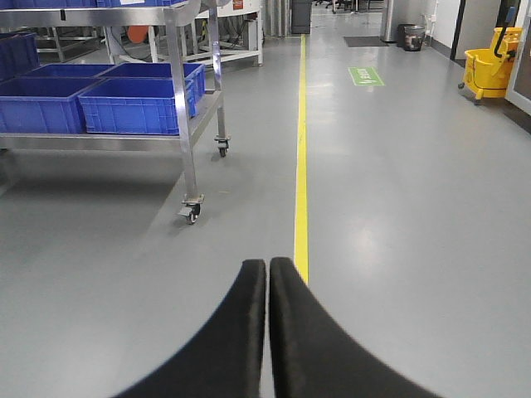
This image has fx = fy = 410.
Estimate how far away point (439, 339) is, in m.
1.241
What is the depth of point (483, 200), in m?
1.954
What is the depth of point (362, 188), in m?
2.069
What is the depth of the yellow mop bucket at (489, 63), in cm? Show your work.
True size ≈ 35.4 cm
Endpoints: (466, 58), (511, 69)
Size in the image = √((511 - 466)² + (69 - 58)²) = 46 px
Depth = focal length × true size / size in the image = 410 × 35.4 / 46 = 315.5 cm
